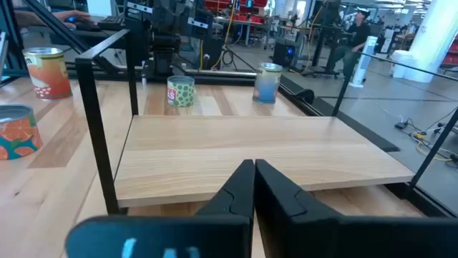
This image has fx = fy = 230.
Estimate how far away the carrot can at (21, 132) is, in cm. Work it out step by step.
Real size ≈ 7.6 cm
Endpoints: (21, 104), (21, 156)
Size in the image = 156 − 104 = 52 px
Distance = focal length × real size / size in the image = 230 × 7.6 / 52 = 33.6 cm
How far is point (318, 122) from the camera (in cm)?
46.3
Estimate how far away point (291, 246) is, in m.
0.06
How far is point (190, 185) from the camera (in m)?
0.26
